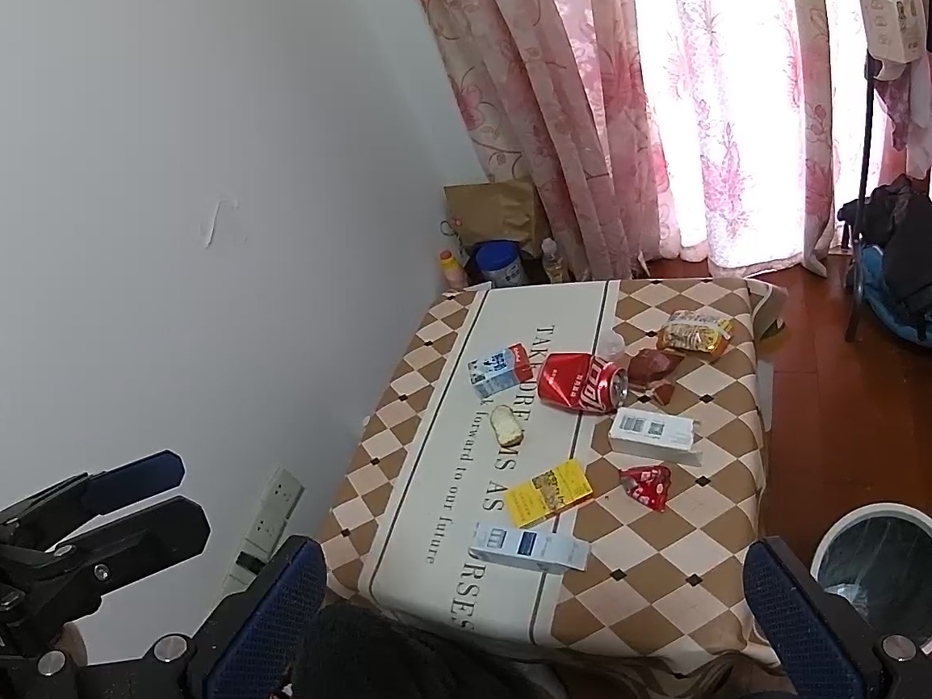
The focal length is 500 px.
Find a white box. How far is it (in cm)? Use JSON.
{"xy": [654, 436], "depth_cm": 56.3}
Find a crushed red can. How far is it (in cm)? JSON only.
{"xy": [584, 382], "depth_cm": 62.8}
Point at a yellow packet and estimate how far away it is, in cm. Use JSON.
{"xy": [549, 495], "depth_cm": 58.2}
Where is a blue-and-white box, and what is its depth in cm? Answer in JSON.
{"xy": [529, 548], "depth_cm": 52.3}
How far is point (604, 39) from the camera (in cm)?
88.8
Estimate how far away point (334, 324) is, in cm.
110.1
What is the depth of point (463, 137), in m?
1.312
